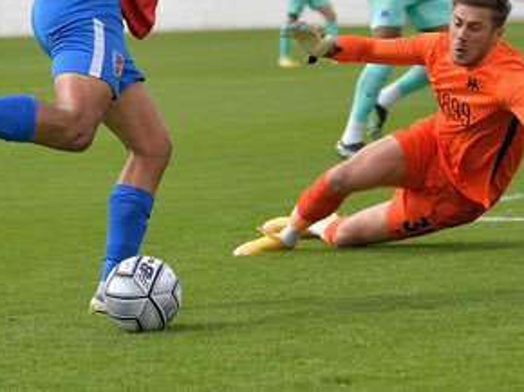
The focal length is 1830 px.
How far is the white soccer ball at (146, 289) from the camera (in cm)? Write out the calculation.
Opposite edges: (101, 294), (182, 294)
Physical size ≈ 31.3 cm
Size in the image = 182 - 101 = 81 px
Distance from the camera = focal length * physical size / size in the image = 1830 * 31.3 / 81 = 707.1 cm
